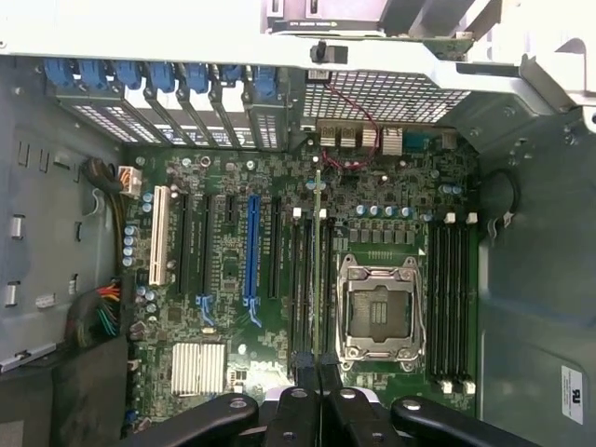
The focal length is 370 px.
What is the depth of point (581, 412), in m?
0.213
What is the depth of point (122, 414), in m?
0.293
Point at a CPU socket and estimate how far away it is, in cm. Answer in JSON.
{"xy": [379, 309], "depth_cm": 32.7}
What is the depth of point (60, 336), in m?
0.250
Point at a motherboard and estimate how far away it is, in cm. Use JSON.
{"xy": [267, 256], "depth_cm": 32.9}
